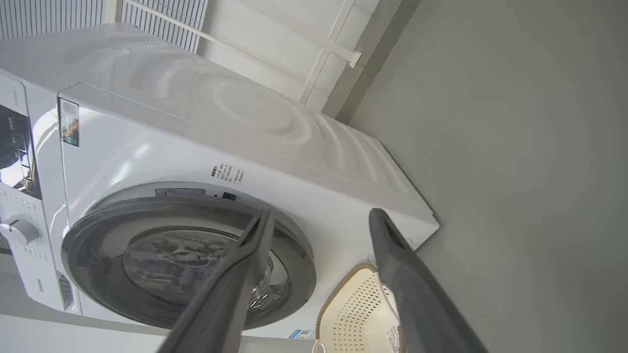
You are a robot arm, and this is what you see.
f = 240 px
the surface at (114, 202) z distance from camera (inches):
14.0
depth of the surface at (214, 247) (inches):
18.2
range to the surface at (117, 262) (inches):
18.1
